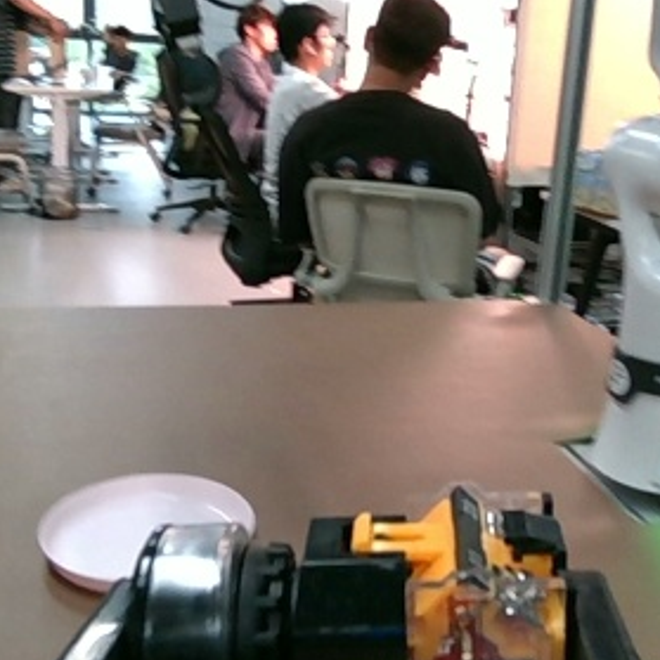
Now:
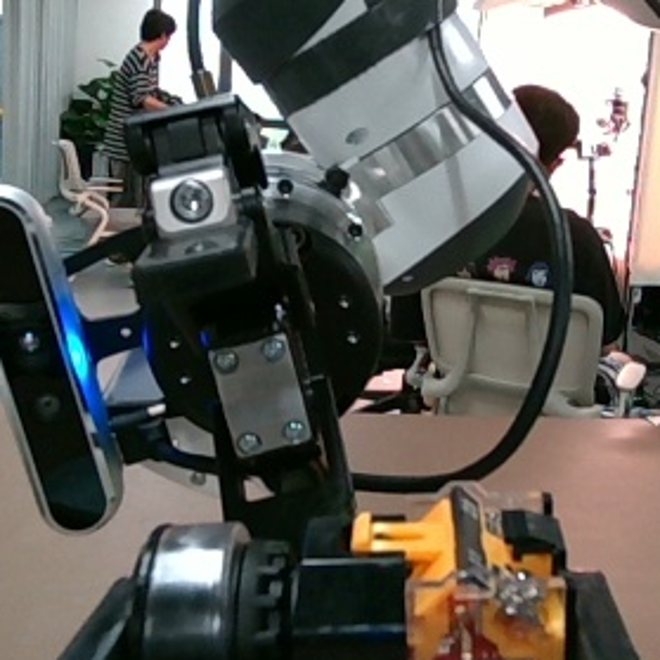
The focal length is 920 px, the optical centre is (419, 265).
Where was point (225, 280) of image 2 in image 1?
moved
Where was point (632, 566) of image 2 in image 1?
[509, 418]
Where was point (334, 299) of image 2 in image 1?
moved
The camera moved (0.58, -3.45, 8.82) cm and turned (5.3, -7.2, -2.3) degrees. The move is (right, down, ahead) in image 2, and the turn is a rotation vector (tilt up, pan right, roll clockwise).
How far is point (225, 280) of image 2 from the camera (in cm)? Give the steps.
Match in image 1: it moved, so can't triangulate
Depth by eye: about 28.6 cm
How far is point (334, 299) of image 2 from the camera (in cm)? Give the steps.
Match in image 1: it moved, so can't triangulate
Depth by eye: about 33.3 cm
